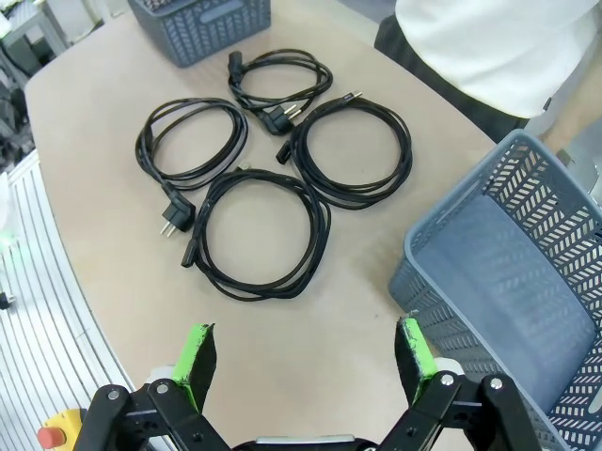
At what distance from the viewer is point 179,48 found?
489 mm

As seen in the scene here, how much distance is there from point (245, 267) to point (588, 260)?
426 mm

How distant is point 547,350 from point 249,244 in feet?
1.322

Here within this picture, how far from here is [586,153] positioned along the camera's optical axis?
3.332 feet

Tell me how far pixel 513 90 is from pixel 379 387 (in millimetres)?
460

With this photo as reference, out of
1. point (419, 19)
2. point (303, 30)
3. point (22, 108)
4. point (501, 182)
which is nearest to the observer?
point (501, 182)

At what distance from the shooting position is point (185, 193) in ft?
1.423

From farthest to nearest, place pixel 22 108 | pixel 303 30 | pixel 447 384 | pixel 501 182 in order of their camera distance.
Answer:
pixel 22 108 → pixel 303 30 → pixel 501 182 → pixel 447 384

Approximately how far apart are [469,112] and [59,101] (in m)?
0.781

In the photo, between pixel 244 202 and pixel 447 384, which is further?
pixel 244 202

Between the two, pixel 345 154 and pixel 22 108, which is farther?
pixel 22 108

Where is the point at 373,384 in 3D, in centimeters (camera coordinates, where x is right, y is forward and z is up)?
(7.8, 33.7, -16.4)

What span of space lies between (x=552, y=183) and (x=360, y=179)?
24.2 cm

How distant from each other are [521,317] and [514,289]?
1.41 inches

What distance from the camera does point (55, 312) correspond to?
50.7cm

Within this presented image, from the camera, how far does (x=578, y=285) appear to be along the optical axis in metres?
0.342

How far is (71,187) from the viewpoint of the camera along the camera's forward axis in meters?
0.450

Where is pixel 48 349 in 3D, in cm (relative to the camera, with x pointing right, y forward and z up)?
(-47.1, 48.2, -21.9)

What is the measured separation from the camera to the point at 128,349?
356 mm

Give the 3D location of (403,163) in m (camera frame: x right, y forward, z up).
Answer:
(0.131, 0.422, 0.089)

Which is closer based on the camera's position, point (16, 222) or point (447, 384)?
point (447, 384)

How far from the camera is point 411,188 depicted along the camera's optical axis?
1.398 feet

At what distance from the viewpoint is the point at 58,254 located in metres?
0.549
